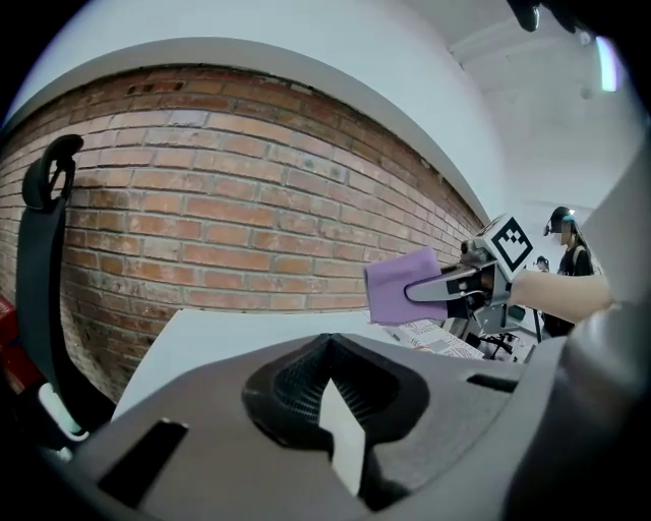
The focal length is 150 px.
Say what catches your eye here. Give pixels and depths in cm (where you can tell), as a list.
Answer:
- person [570,249]
- cloth [402,286]: 21.7 cm

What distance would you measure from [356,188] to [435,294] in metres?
0.409

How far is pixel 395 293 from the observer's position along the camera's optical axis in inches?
8.68

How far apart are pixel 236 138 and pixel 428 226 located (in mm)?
853

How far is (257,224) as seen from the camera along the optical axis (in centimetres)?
37.5

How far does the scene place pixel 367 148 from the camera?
460 mm

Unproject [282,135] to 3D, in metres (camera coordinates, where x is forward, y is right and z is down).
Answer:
(0.347, -0.123, -0.340)

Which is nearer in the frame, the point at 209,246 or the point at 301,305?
the point at 209,246

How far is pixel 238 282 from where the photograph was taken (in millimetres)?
380

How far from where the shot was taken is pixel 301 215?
420 millimetres

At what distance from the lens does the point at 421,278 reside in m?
0.207

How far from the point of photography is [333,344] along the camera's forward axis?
0.102 m

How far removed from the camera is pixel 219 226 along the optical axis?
1.099ft

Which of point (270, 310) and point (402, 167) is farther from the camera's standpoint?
point (402, 167)

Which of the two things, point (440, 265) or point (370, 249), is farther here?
point (440, 265)

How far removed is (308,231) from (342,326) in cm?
30.7

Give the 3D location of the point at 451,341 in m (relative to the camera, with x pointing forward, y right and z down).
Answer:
(0.352, 0.368, 0.245)

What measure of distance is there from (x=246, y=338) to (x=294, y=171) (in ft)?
1.456
